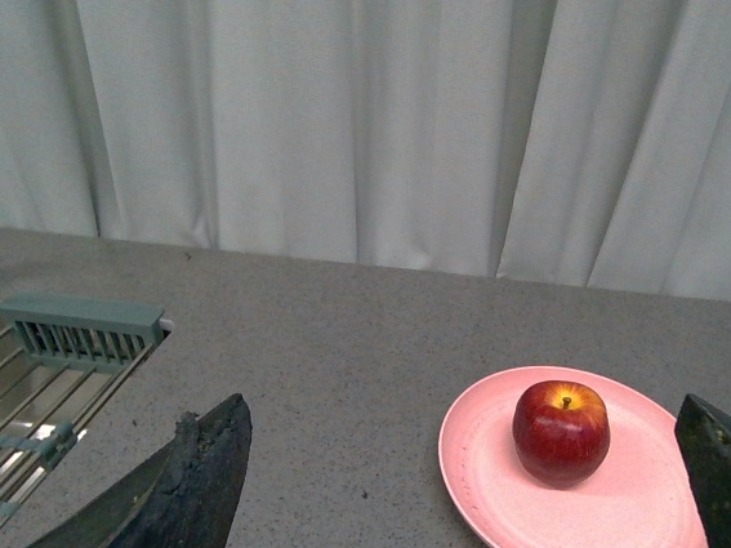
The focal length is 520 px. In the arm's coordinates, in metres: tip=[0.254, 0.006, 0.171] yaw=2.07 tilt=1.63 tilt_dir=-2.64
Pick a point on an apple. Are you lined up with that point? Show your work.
Apple: pixel (560, 419)
Where the gripper would land if lowered straight down: below the image
Gap right in the image: about 0.108 m
Gap up in the image: about 0.234 m
Image right, in the arm's axes = (cos(yaw), sin(yaw)) = (cos(2.07), sin(2.07)) = (-0.479, 0.878)
Image up, in the arm's axes = (-sin(yaw), cos(yaw)) = (-0.878, -0.479)
Move = gap right * image right + gap up * image up = 0.108 * (-0.479, 0.878) + 0.234 * (-0.878, -0.479) = (-0.257, -0.017) m
Target = tip + move = (0.254, 0.006) + (-0.257, -0.017) = (-0.003, -0.011) m
Length of the move = sqrt((-0.257)^2 + (-0.017)^2) = 0.258 m
Lined up (within 0.02 m)? 0.258 >= 0.02, so no
